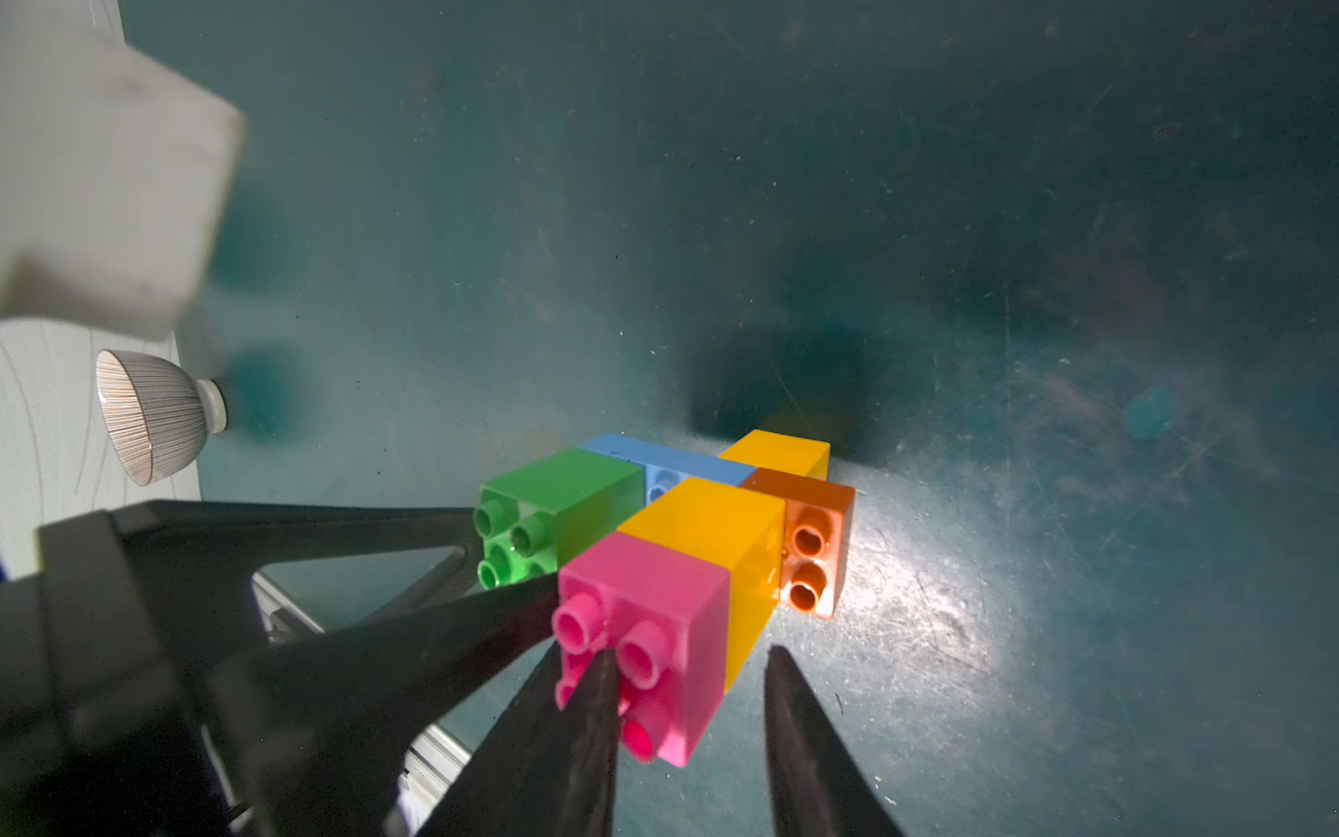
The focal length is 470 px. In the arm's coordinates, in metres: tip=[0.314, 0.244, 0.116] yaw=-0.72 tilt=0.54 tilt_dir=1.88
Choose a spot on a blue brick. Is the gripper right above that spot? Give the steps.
Blue brick: pixel (667, 463)
Going straight down, the gripper lands at: (679, 680)
Gap right in the image: about -0.032 m
Gap up in the image: about 0.023 m
Image right, in the arm's axes = (cos(yaw), sin(yaw)) = (cos(-0.72), sin(-0.72)) = (0.752, -0.659)
Image up, in the arm's axes = (-sin(yaw), cos(yaw)) = (0.659, 0.752)
Move = gap right * image right + gap up * image up = -0.032 * (0.752, -0.659) + 0.023 * (0.659, 0.752) = (-0.009, 0.038) m
Goal = tip + move = (0.314, 0.244) + (-0.009, 0.038) = (0.305, 0.282) m
Distance to move = sqrt((-0.009)^2 + 0.038^2) = 0.039 m
Lined up (within 0.02 m)? 0.039 >= 0.02, so no
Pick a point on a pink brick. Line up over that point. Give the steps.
Pink brick: pixel (644, 605)
Going straight down, the gripper lands at: (679, 680)
Gap right in the image: about -0.003 m
Gap up in the image: about 0.019 m
Image right, in the arm's axes = (cos(yaw), sin(yaw)) = (cos(-0.72), sin(-0.72)) = (0.752, -0.659)
Image up, in the arm's axes = (-sin(yaw), cos(yaw)) = (0.659, 0.752)
Move = gap right * image right + gap up * image up = -0.003 * (0.752, -0.659) + 0.019 * (0.659, 0.752) = (0.010, 0.016) m
Goal = tip + move = (0.314, 0.244) + (0.010, 0.016) = (0.324, 0.260) m
Distance to move = sqrt(0.010^2 + 0.016^2) = 0.019 m
Lined up before moving (within 0.02 m)? 0.019 < 0.02, so yes
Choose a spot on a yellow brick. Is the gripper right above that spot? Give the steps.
Yellow brick: pixel (764, 448)
Going straight down, the gripper lands at: (679, 680)
Gap right in the image: about -0.009 m (as if seen from straight overhead; perspective puts the point's pixel right of the landing spot)
Gap up in the image: about 0.024 m
Image right, in the arm's axes = (cos(yaw), sin(yaw)) = (cos(-0.72), sin(-0.72)) = (0.752, -0.659)
Image up, in the arm's axes = (-sin(yaw), cos(yaw)) = (0.659, 0.752)
Move = gap right * image right + gap up * image up = -0.009 * (0.752, -0.659) + 0.024 * (0.659, 0.752) = (0.009, 0.024) m
Goal = tip + move = (0.314, 0.244) + (0.009, 0.024) = (0.323, 0.268) m
Distance to move = sqrt(0.009^2 + 0.024^2) = 0.026 m
Lined up (within 0.02 m)? 0.026 >= 0.02, so no
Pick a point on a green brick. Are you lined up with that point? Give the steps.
Green brick: pixel (551, 507)
Going straight down, the gripper lands at: (679, 680)
Gap right in the image: about -0.047 m
Gap up in the image: about 0.020 m
Image right, in the arm's axes = (cos(yaw), sin(yaw)) = (cos(-0.72), sin(-0.72)) = (0.752, -0.659)
Image up, in the arm's axes = (-sin(yaw), cos(yaw)) = (0.659, 0.752)
Move = gap right * image right + gap up * image up = -0.047 * (0.752, -0.659) + 0.020 * (0.659, 0.752) = (-0.022, 0.046) m
Goal = tip + move = (0.314, 0.244) + (-0.022, 0.046) = (0.292, 0.290) m
Distance to move = sqrt((-0.022)^2 + 0.046^2) = 0.051 m
Lined up (within 0.02 m)? 0.051 >= 0.02, so no
